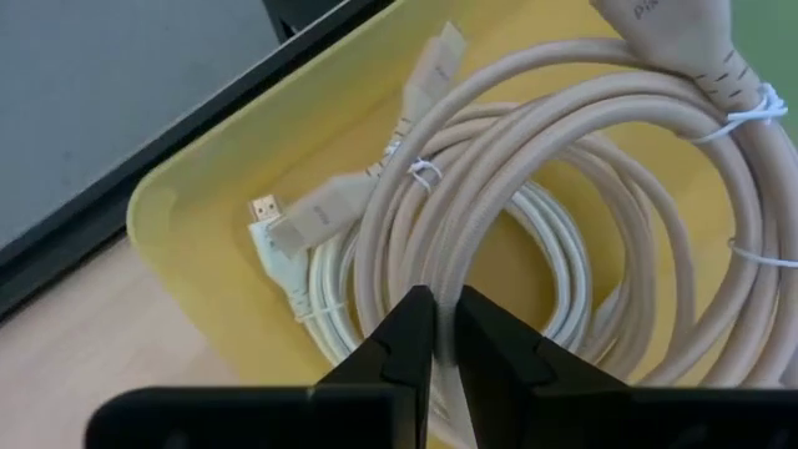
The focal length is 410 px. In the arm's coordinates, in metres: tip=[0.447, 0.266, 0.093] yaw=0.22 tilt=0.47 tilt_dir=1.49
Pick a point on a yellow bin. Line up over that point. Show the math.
Yellow bin: at (308, 132)
Where the gripper would land: (398, 285)
Error right in the image ≈ -0.041 m
Error up in the image ≈ 0.064 m
Image right, in the arm's axes = (cos(yaw), sin(yaw)) = (cos(0.22), sin(0.22)) = (0.976, 0.218)
Image up, in the arm's axes = (-sin(yaw), cos(yaw)) = (-0.218, 0.976)
Move = error right × image right + error up × image up = -0.041 × (0.976, 0.218) + 0.064 × (-0.218, 0.976) = (-0.054, 0.054) m
Goal = tip + move = (0.447, 0.266) + (-0.054, 0.054) = (0.393, 0.320) m
Distance to move = √((-0.054)² + 0.054²) = 0.076 m
Already lined up (within 0.02 m)? 0.076 ≥ 0.02, so no
